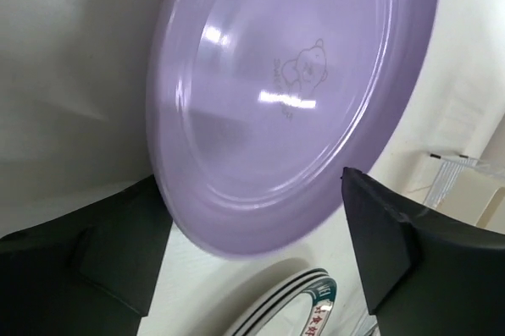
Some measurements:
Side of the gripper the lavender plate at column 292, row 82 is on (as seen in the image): right
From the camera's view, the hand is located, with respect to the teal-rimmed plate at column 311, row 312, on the left.
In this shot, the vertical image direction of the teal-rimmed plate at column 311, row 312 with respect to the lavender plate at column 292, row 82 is down.
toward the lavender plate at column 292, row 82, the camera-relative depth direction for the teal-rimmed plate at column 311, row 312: closer
